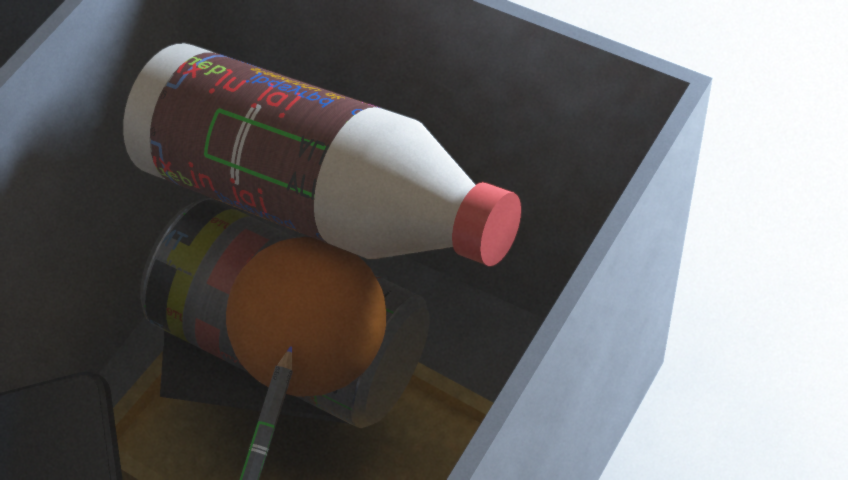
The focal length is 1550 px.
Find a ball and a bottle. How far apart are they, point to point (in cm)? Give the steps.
Ball: pixel (306, 315), depth: about 61.5 cm
Bottle: pixel (310, 159), depth: about 61.0 cm
Difference in the image plane: about 6.2 cm
Depth difference = 61.5 - 61.0 = 0.5 cm
Straight-line distance = sqrt(difference in the image plane^2 + depth difference^2) = sqrt(6.2^2 + 0.5^2) = 6.2 cm
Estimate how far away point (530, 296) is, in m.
0.81
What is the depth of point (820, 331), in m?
0.81
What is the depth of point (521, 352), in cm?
80.4
